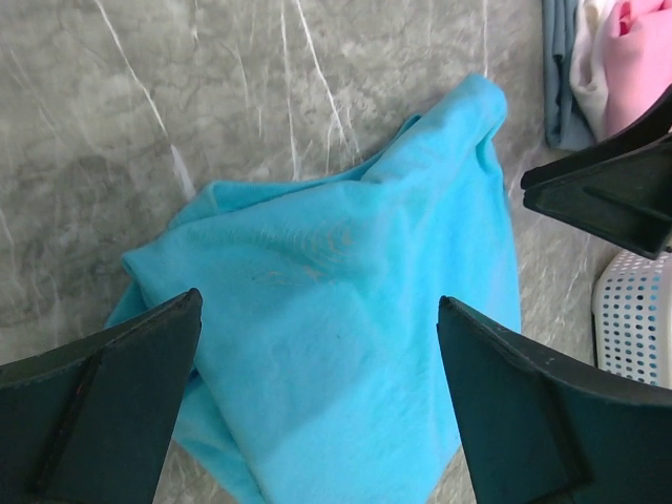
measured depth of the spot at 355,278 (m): 0.213
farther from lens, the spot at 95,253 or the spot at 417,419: spot at 417,419
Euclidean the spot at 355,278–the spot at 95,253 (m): 0.118
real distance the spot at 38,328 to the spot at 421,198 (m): 0.186
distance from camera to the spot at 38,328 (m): 0.148
